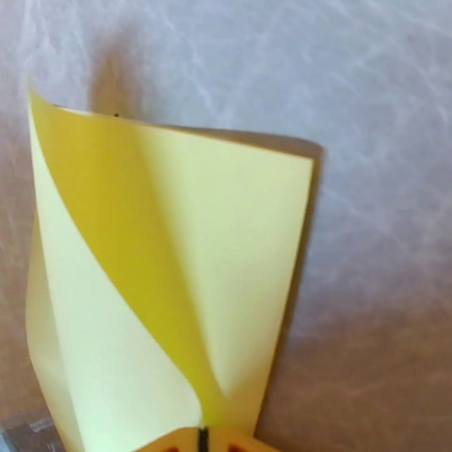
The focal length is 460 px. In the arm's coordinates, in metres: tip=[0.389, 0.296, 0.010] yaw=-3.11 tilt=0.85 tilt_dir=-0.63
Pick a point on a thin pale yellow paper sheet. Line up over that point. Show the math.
Thin pale yellow paper sheet: at (165, 245)
Spot straight below the gripper: (223, 422)
Gap right in the picture ≈ -0.008 m
Gap up in the picture ≈ 0.041 m
Picture right, in the arm's axes = (cos(yaw), sin(yaw)) = (cos(-3.11), sin(-3.11)) = (-1.000, -0.032)
Picture up, in the arm's axes = (-sin(yaw), cos(yaw)) = (0.032, -1.000)
Move = gap right × picture right + gap up × picture up = -0.008 × (-1.000, -0.032) + 0.041 × (0.032, -1.000) = (0.009, -0.041) m
Goal = tip + move = (0.389, 0.296) + (0.009, -0.041) = (0.398, 0.255) m
Distance to move = √(0.009² + (-0.041)²) = 0.042 m
Lined up before the move (within 0.02 m)? 0.042 ≥ 0.02, so no
